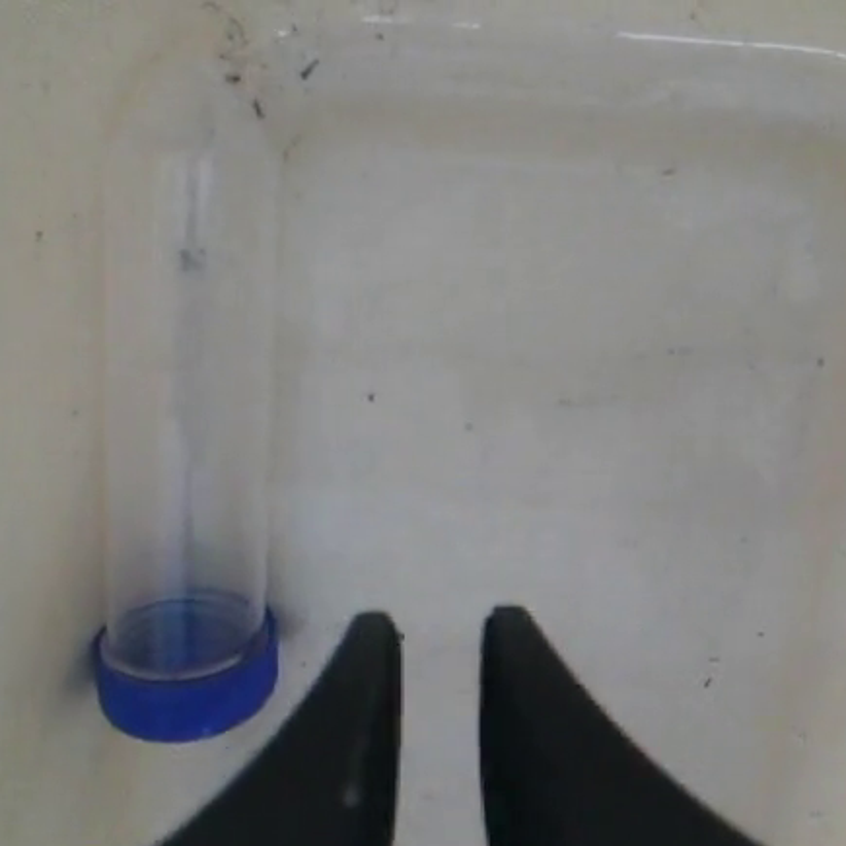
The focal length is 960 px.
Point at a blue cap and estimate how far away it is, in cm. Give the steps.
Location: (146, 708)
Edges: (98, 691), (277, 669)
Span in pixels = √((277 - 98)² + (691 - 669)²) = 180 px
Real span ≈ 3.3 cm
Depth = focal length · real span / span in pixels = 960 · 3.3 / 180 = 17.6 cm
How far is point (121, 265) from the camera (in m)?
0.17
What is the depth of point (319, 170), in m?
0.17
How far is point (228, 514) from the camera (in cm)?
19.3
